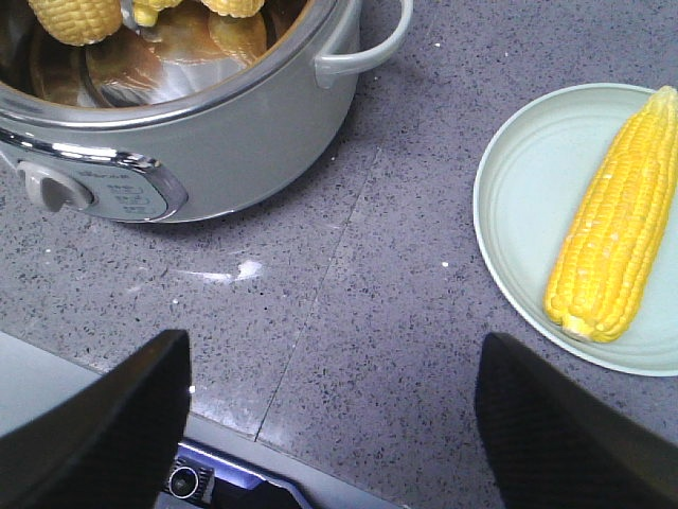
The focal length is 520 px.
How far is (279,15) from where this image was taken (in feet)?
1.150

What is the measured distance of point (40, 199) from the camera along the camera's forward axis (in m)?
0.270

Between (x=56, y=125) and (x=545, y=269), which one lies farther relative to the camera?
(x=545, y=269)

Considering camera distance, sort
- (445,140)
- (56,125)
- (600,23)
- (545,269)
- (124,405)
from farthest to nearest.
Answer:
(600,23) > (445,140) > (545,269) > (56,125) > (124,405)

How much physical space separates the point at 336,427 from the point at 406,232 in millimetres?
136

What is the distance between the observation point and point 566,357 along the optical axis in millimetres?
335

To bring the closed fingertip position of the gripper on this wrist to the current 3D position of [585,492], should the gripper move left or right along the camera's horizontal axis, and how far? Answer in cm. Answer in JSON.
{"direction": "right", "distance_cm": 3.4}

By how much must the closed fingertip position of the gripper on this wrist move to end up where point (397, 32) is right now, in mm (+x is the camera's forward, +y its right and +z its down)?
(148, 27, -136)

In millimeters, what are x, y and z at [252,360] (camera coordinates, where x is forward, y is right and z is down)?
(335, -59, 76)

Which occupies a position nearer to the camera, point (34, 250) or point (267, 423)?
point (267, 423)

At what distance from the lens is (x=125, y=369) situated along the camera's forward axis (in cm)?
9.5

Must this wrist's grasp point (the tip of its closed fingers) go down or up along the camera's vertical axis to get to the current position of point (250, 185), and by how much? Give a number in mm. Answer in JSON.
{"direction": "up", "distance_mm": 63}

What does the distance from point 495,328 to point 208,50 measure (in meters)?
0.267

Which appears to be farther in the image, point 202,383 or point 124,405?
point 202,383

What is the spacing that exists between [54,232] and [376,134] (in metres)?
0.237

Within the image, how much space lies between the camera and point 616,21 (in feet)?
1.397

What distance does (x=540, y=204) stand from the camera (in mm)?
363

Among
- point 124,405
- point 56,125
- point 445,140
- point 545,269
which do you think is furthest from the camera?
point 445,140

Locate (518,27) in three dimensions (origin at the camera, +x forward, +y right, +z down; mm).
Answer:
(424, 139, -171)

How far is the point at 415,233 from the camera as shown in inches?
14.33

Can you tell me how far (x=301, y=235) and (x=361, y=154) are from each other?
0.252ft

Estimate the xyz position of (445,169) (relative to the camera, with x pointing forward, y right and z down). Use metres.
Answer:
(0.381, 0.073, -0.052)

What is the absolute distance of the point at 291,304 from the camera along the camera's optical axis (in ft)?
1.139

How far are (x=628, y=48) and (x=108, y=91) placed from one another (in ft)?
1.270

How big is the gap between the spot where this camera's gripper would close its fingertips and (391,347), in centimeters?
22.3

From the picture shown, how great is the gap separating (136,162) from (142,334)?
133mm

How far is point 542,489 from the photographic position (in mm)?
90
